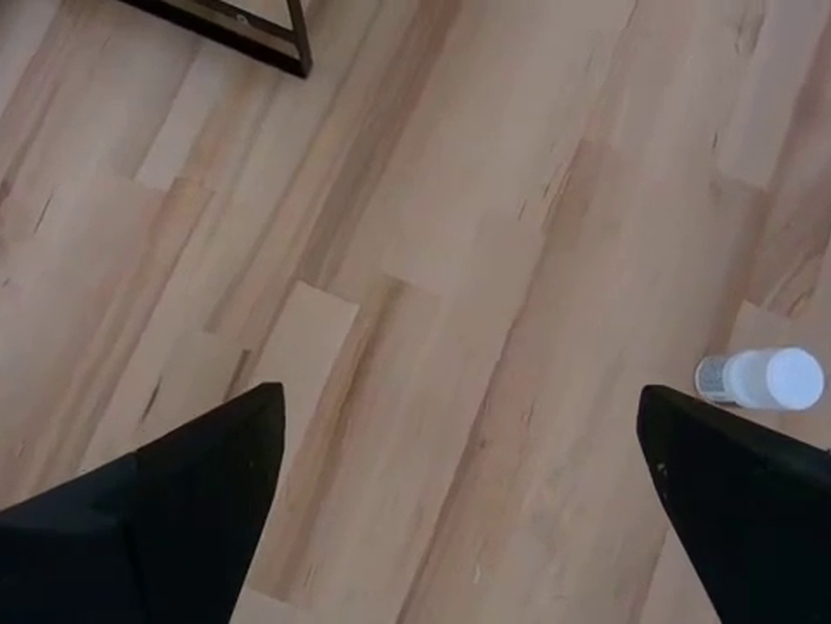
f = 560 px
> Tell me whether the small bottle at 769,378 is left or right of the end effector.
Right
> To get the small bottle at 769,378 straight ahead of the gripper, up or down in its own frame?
Down
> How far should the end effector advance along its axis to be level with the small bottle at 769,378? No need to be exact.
17 centimetres
